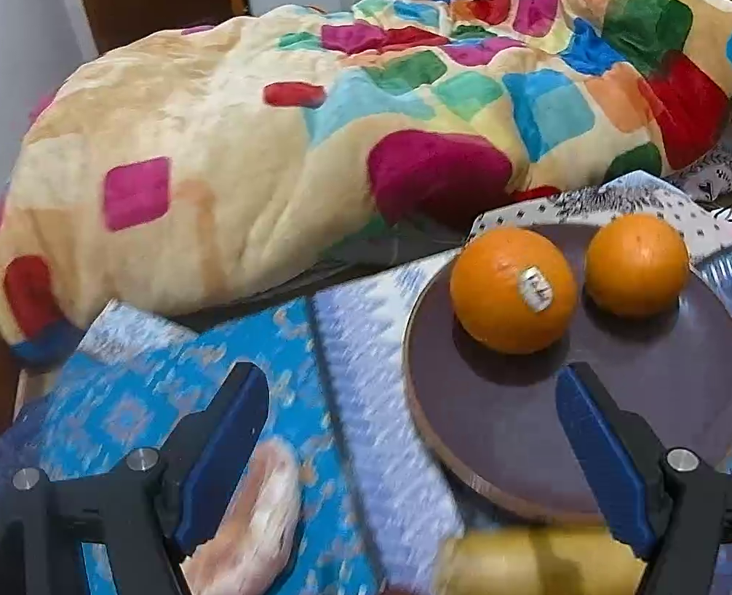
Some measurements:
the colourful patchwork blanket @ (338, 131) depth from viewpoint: 424 millimetres.
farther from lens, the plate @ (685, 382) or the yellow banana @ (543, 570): The plate.
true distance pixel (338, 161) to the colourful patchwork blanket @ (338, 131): 36 millimetres.
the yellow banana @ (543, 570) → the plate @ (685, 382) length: 137 millimetres.
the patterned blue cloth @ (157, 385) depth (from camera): 259 millimetres.
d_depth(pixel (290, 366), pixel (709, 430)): 90 millimetres.
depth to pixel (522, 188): 475 millimetres.
